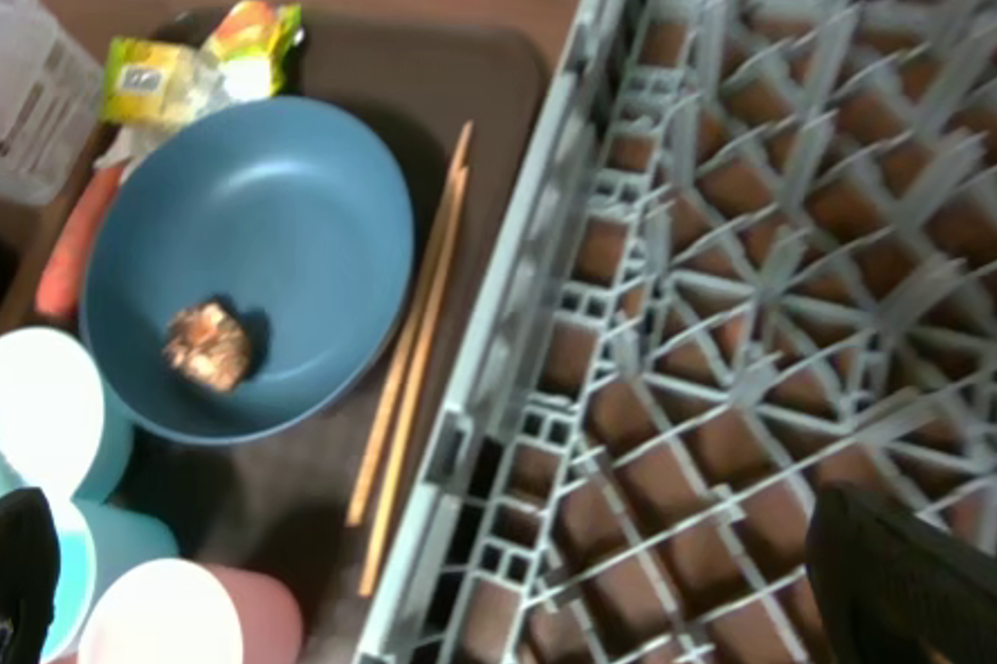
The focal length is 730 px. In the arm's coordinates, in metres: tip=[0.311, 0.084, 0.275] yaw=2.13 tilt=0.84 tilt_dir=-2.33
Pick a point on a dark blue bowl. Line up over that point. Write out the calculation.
Dark blue bowl: at (257, 220)
Where the gripper would land: (592, 567)
Gap right in the picture ≈ -0.195 m
Gap up in the picture ≈ 0.203 m
Picture right, in the arm's axes = (cos(yaw), sin(yaw)) = (cos(2.13), sin(2.13)) = (-0.531, 0.848)
Picture up, in the arm's axes = (-sin(yaw), cos(yaw)) = (-0.848, -0.531)
Move = gap right * picture right + gap up * picture up = -0.195 * (-0.531, 0.848) + 0.203 * (-0.848, -0.531) = (-0.069, -0.273) m
Goal = tip + move = (0.311, 0.084) + (-0.069, -0.273) = (0.242, -0.189) m
Length of the move = sqrt((-0.069)^2 + (-0.273)^2) = 0.282 m
Already lined up (within 0.02 m)? 0.282 >= 0.02, so no
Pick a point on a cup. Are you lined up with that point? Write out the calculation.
Cup: at (191, 624)
Where the gripper would land: (592, 567)
Gap right in the picture ≈ -0.163 m
Gap up in the picture ≈ -0.024 m
Picture right, in the arm's axes = (cos(yaw), sin(yaw)) = (cos(2.13), sin(2.13)) = (-0.531, 0.848)
Picture up, in the arm's axes = (-sin(yaw), cos(yaw)) = (-0.848, -0.531)
Move = gap right * picture right + gap up * picture up = -0.163 * (-0.531, 0.848) + (-0.024) * (-0.848, -0.531) = (0.107, -0.125) m
Goal = tip + move = (0.311, 0.084) + (0.107, -0.125) = (0.418, -0.041) m
Length of the move = sqrt(0.107^2 + (-0.125)^2) = 0.165 m
Lined up (within 0.02 m)? 0.165 >= 0.02, so no
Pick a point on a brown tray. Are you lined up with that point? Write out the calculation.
Brown tray: at (252, 499)
Where the gripper would land: (592, 567)
Gap right in the picture ≈ -0.184 m
Gap up in the picture ≈ 0.034 m
Picture right, in the arm's axes = (cos(yaw), sin(yaw)) = (cos(2.13), sin(2.13)) = (-0.531, 0.848)
Picture up, in the arm's axes = (-sin(yaw), cos(yaw)) = (-0.848, -0.531)
Move = gap right * picture right + gap up * picture up = -0.184 * (-0.531, 0.848) + 0.034 * (-0.848, -0.531) = (0.069, -0.174) m
Goal = tip + move = (0.311, 0.084) + (0.069, -0.174) = (0.380, -0.090) m
Length of the move = sqrt(0.069^2 + (-0.174)^2) = 0.187 m
Lined up (within 0.02 m)? 0.187 >= 0.02, so no
